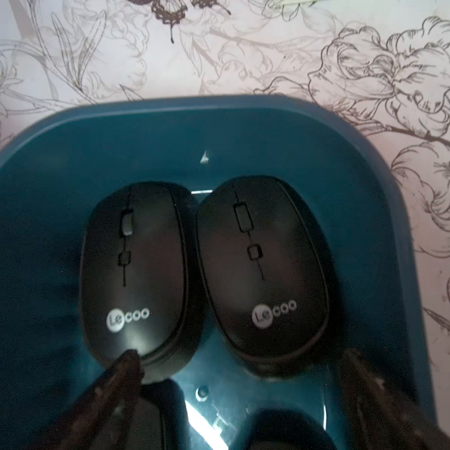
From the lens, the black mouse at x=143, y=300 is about 12.0 centimeters away.
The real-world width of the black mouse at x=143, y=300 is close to 6.0 centimeters.
